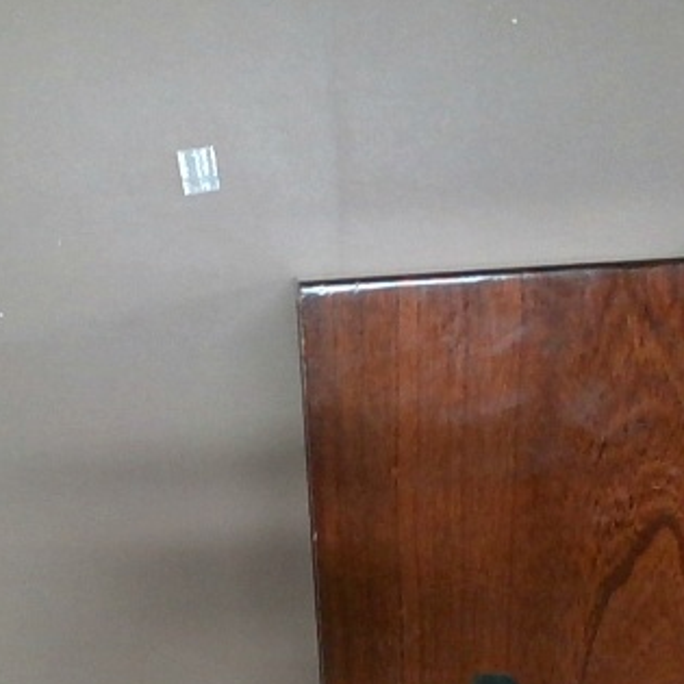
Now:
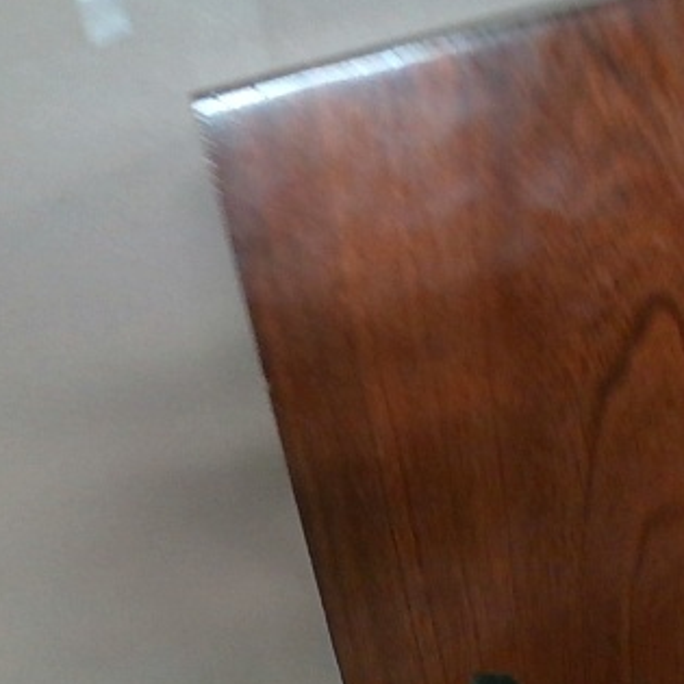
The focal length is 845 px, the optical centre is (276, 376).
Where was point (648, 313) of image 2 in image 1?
[654, 529]
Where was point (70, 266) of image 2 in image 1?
[125, 381]
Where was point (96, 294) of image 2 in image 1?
[143, 410]
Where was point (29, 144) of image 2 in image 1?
[110, 268]
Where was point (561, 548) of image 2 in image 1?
out of view
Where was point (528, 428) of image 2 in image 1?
[537, 613]
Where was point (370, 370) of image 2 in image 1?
[407, 538]
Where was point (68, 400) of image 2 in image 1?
[97, 503]
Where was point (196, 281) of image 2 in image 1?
[237, 414]
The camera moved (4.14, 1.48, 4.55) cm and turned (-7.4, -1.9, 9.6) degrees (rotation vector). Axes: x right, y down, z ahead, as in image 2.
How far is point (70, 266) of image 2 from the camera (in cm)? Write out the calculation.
Same point in image 1: (125, 381)
Lens distortion: small
With the camera's turn undone = (125, 381) rotated by (7.4, 1.9, -9.6) degrees = (147, 295)
Parallax in x = 147 - 70 = 77 px
Pixels from centre = 147 - 276 = -129 px
Depth = (focal length * move right - pixels from centre * move ahead) / parallax = (845 * 4.14 - (-129) * 4.55) / 77 = (3498.3 - (-586.95)) / 77 = 4085.25 / 77 = 53.1 cm
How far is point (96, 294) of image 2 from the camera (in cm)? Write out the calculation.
Same point in image 1: (143, 410)
Lens distortion: small
With the camera's turn undone = (143, 410) rotated by (7.4, 1.9, -9.6) degrees = (170, 321)
Parallax in x = 170 - 96 = 74 px
Pixels from centre = 170 - 276 = -106 px
Depth = (focal length * move right - pixels from centre * move ahead) / parallax = (845 * 4.14 - (-106) * 4.55) / 74 = (3498.3 - (-482.3)) / 74 = 3980.6 / 74 = 53.8 cm
